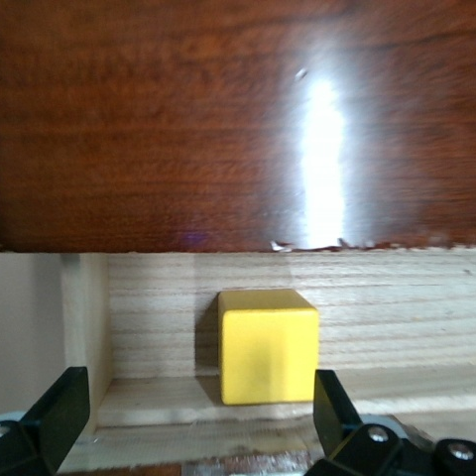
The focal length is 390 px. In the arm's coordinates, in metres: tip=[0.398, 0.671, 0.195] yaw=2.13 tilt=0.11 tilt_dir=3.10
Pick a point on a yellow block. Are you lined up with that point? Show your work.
Yellow block: at (269, 327)
Where the gripper would land: (204, 333)
Gap right in the picture ≈ 0.033 m
Gap up in the picture ≈ 0.013 m
Picture right, in the arm's axes = (cos(yaw), sin(yaw)) = (cos(2.13), sin(2.13)) = (-0.531, 0.848)
Picture up, in the arm's axes = (-sin(yaw), cos(yaw)) = (-0.848, -0.531)
Move = gap right × picture right + gap up × picture up = 0.033 × (-0.531, 0.848) + 0.013 × (-0.848, -0.531) = (-0.029, 0.021) m
Goal = tip + move = (0.398, 0.671) + (-0.029, 0.021) = (0.369, 0.692) m
Length of the move = √((-0.029)² + 0.021²) = 0.036 m
Lined up (within 0.02 m)? 0.036 ≥ 0.02, so no
